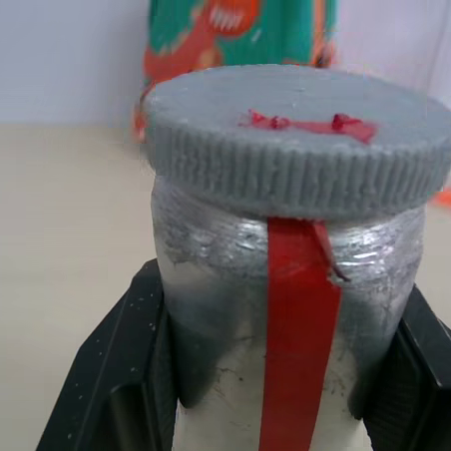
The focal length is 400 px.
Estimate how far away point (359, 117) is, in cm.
6.0
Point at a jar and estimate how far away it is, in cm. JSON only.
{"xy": [229, 177], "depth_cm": 5.2}
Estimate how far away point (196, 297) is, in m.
0.060
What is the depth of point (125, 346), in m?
0.062
